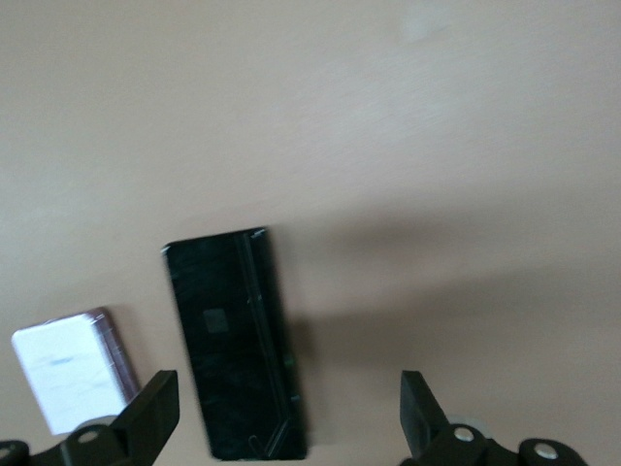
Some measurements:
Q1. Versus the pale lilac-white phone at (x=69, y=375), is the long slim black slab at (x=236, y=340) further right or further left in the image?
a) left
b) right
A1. b

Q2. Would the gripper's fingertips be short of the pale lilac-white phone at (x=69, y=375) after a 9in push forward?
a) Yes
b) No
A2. b

